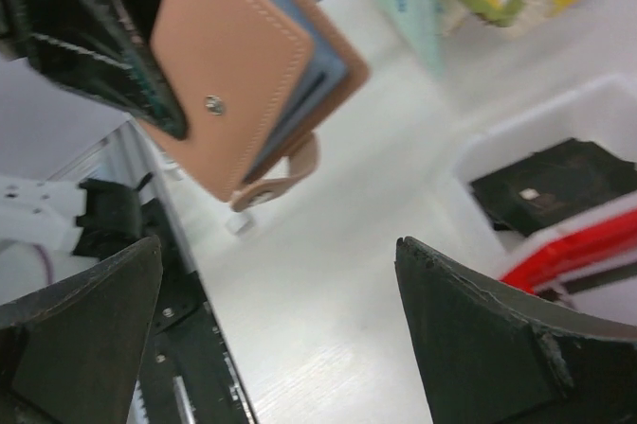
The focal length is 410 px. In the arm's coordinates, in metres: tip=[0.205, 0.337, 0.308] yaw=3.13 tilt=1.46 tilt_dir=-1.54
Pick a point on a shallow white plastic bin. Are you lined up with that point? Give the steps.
Shallow white plastic bin: pixel (606, 114)
Where the gripper would land if lowered straight down: (400, 373)
Error right in the image ≈ 0.227 m
Error up in the image ≈ 0.202 m
Image right, in the arm's axes = (cos(yaw), sin(yaw)) = (cos(3.13), sin(3.13)) = (-1.000, 0.012)
Image up, in the arm's axes = (-sin(yaw), cos(yaw)) = (-0.012, -1.000)
Move = error right * image right + error up * image up = 0.227 * (-1.000, 0.012) + 0.202 * (-0.012, -1.000) = (-0.229, -0.199) m
Target = tip + move = (0.205, 0.337) + (-0.229, -0.199) = (-0.024, 0.138) m
Length of the move = sqrt((-0.229)^2 + (-0.199)^2) = 0.303 m
Lined up (within 0.02 m)? 0.303 >= 0.02, so no
